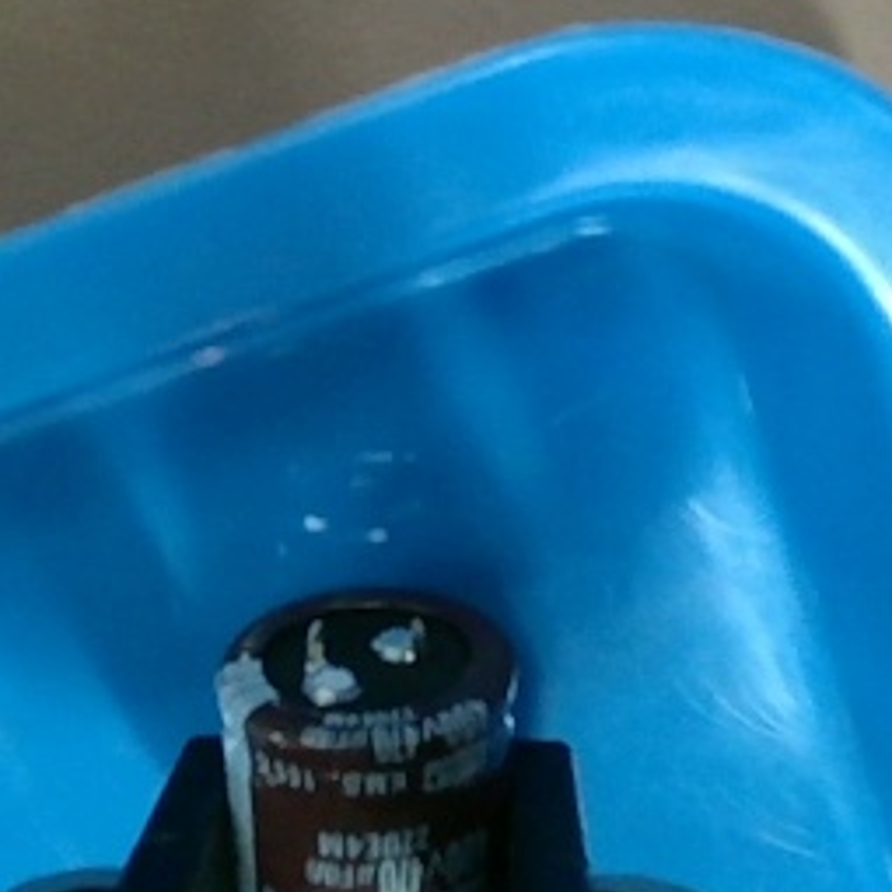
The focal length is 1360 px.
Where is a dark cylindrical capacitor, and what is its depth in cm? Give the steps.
Location: (365, 697)
Opposite edges: (243, 848), (498, 848)
Span in pixels = 498 − 243 = 255 px
True span ≈ 2.5 cm
Distance from the camera = focal length × true span / span in pixels = 1360 × 2.5 / 255 = 13.3 cm
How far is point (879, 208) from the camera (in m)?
0.112
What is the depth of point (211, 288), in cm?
11.3
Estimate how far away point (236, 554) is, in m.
0.155
